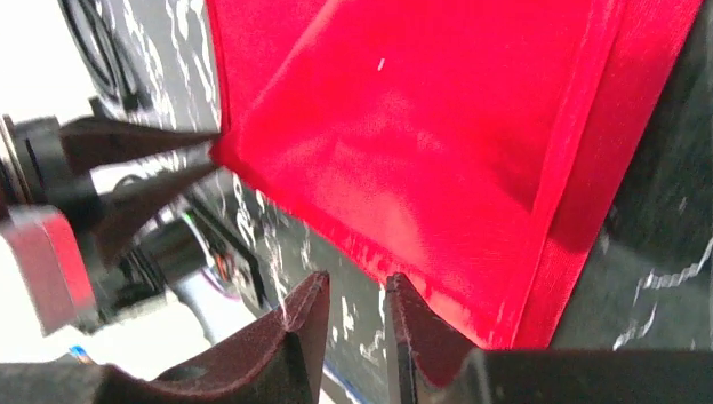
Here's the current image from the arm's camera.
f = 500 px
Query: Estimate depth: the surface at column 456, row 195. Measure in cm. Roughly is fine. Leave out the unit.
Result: 19
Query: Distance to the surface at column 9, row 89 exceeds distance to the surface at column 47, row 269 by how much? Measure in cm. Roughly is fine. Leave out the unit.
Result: 43
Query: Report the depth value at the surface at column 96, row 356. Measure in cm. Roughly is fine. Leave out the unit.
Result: 79
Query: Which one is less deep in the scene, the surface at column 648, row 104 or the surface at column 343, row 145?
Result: surface at column 648, row 104
